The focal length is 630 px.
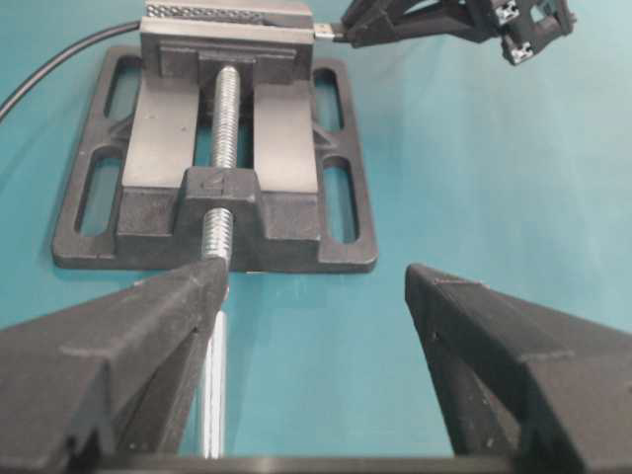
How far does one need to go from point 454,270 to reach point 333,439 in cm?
12.4

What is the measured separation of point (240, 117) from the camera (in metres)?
0.40

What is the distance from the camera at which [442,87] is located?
0.47 m

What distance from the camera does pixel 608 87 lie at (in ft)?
1.61

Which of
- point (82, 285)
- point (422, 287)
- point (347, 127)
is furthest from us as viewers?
point (347, 127)

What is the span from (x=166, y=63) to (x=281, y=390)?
0.689ft

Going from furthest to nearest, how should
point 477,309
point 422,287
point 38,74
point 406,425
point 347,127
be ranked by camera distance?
point 347,127, point 38,74, point 406,425, point 422,287, point 477,309

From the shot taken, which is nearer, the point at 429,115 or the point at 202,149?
the point at 202,149

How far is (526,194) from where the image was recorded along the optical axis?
401mm

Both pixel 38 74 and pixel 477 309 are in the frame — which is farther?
pixel 38 74

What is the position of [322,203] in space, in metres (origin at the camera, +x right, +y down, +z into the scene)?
(0.010, -0.017, 0.364)

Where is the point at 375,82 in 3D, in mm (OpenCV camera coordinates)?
(52, -111, 461)

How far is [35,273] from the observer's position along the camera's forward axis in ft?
1.06

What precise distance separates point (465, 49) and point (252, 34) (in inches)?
7.93

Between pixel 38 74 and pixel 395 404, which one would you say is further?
pixel 38 74

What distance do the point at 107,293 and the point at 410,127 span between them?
0.755 ft

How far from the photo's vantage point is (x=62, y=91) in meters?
0.42

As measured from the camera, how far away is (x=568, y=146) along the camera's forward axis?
43.7 cm

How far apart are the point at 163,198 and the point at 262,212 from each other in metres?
0.05

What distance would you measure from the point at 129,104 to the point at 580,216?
300mm

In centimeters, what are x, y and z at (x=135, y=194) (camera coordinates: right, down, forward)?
(-8.6, -2.0, 32.1)

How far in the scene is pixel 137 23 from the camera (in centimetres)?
38.9

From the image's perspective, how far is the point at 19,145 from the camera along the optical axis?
38.1 cm
